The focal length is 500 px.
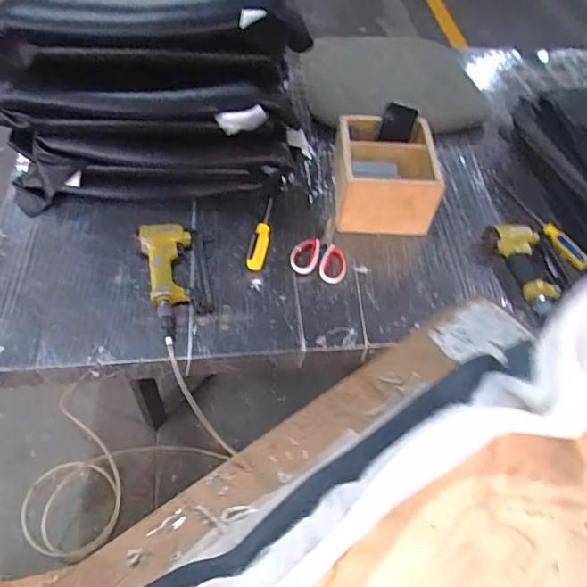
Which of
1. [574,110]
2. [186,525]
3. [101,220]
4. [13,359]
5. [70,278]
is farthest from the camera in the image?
[574,110]

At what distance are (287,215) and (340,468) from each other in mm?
803

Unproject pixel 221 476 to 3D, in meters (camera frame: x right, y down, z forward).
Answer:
(-0.065, 0.165, 0.452)

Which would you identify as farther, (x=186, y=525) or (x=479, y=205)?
(x=479, y=205)

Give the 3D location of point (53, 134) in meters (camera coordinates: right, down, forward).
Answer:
(-0.461, -0.306, 0.968)

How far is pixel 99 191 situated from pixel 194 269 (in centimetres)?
30.0

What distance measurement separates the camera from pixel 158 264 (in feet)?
3.20

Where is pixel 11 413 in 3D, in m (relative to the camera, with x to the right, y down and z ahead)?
(-0.937, 0.398, 1.668)

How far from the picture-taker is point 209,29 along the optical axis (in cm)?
85.9

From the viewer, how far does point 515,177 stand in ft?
4.45

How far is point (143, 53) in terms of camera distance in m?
0.89

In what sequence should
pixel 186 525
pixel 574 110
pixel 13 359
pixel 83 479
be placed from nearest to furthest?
1. pixel 186 525
2. pixel 13 359
3. pixel 574 110
4. pixel 83 479

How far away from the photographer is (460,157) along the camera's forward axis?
1.37 metres

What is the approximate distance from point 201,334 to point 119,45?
20.57 inches

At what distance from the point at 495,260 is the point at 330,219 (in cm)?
36.3

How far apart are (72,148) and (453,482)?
926 mm

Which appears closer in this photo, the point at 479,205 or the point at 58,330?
the point at 58,330

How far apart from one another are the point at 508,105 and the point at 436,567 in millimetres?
1387

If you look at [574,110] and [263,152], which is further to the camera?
[574,110]

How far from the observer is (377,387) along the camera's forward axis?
524 mm

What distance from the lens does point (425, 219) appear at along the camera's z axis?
3.495 feet

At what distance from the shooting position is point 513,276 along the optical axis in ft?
3.46

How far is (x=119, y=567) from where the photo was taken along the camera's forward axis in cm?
40.6
